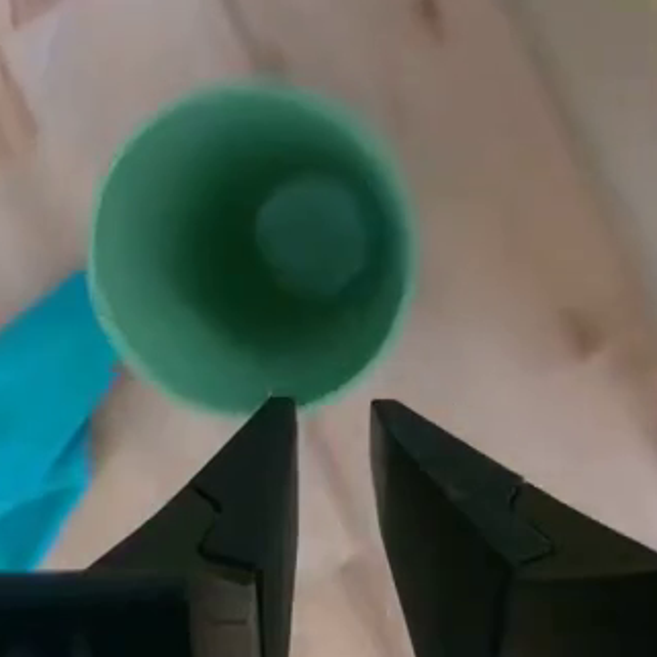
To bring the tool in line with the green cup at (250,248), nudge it left.
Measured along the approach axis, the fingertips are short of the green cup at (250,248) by 18.8 cm.
